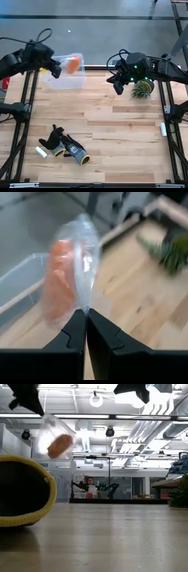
Of the orange roll @ column 59, row 283 and the surface at column 186, row 250, which has the smaller depth?
=> The orange roll @ column 59, row 283.
Where along the depth axis is the surface at column 69, row 321, counting from the camera, in m?
=> About 0.08 meters.
From where this photo was taken, how far away is the surface at column 39, row 240, in m?
=> About 1.63 meters.
From where this photo was taken, how far away is the surface at column 22, row 214, in m?
=> About 1.78 meters.
